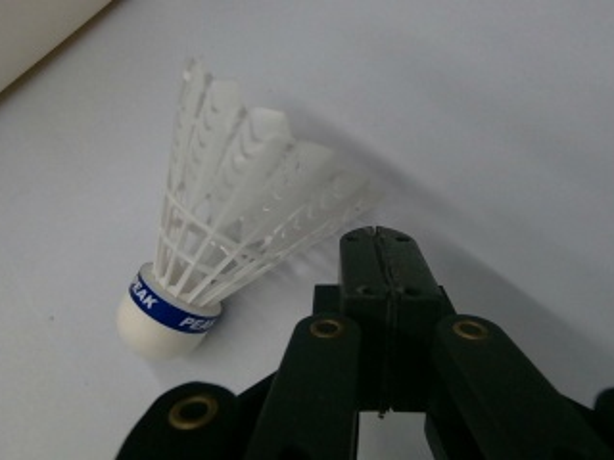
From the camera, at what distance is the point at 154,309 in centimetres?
12.2

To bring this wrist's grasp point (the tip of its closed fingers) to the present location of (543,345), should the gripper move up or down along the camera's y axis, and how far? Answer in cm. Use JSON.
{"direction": "down", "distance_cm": 2.3}

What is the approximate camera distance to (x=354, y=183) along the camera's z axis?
125mm

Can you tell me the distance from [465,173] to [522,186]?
0.017 metres

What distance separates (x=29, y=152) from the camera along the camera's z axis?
0.196 metres

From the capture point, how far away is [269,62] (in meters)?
0.174

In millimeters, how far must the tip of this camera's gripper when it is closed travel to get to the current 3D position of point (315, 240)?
14

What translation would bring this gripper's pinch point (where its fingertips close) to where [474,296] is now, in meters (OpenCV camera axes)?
(0.031, 0.012, 0.001)

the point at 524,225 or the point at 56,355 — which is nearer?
the point at 524,225

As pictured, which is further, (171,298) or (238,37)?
(238,37)

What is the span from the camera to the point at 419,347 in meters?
0.075

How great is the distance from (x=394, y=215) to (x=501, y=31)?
0.267 feet

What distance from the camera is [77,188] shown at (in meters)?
0.177

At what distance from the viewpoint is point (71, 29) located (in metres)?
0.206

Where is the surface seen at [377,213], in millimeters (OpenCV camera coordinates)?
(21, -5, 122)

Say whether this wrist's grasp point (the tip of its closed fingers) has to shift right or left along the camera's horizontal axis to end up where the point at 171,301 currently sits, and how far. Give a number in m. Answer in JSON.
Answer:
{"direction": "left", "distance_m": 0.054}

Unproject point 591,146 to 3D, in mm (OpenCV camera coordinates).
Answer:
(86, -25, 119)

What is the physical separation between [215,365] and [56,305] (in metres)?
0.070

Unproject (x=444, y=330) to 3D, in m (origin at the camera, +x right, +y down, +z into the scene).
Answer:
(0.023, 0.017, 0.068)

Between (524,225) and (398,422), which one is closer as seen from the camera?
(398,422)

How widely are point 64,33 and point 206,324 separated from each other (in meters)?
0.168

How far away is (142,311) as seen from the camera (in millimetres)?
123

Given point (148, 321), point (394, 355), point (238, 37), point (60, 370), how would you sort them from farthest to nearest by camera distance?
point (238, 37)
point (60, 370)
point (148, 321)
point (394, 355)

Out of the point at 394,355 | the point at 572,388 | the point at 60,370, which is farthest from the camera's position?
the point at 60,370

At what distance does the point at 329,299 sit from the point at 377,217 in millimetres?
42

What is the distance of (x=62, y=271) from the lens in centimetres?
16.1
